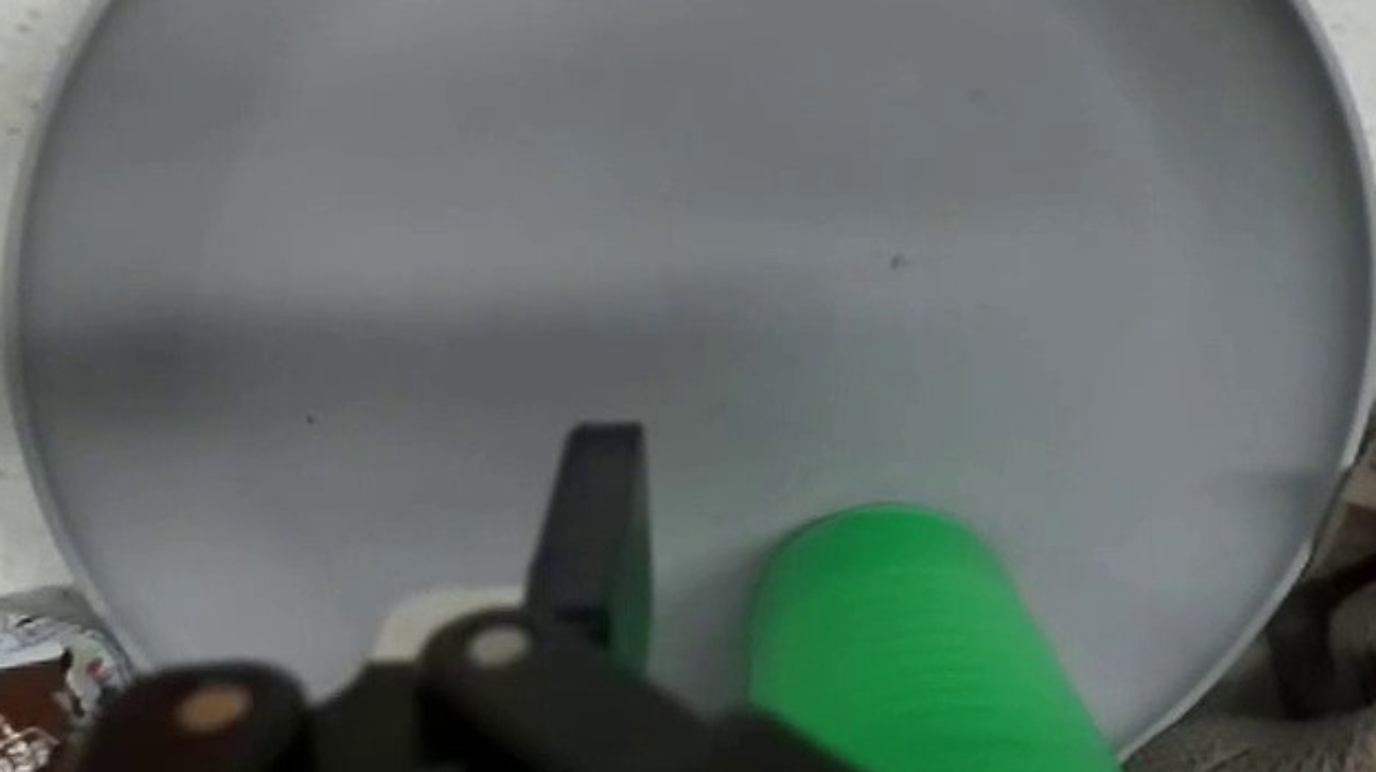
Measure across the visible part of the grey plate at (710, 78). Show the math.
Real size: about 25.0 cm
Opposite edges: (35, 158), (1373, 238)
Size in pixels = sqrt((1373 - 35)^2 + (238 - 158)^2) = 1340 px
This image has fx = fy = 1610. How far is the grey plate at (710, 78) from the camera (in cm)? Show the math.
Distance from the camera = focal length * real size / size in pixels = 1610 * 25.0 / 1340 = 30.0 cm
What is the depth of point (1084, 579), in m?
0.353
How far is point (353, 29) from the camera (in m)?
0.291
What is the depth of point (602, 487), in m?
0.144
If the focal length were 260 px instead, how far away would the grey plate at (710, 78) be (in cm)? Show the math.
Distance from the camera = focal length * real size / size in pixels = 260 * 25.0 / 1340 = 4.9 cm
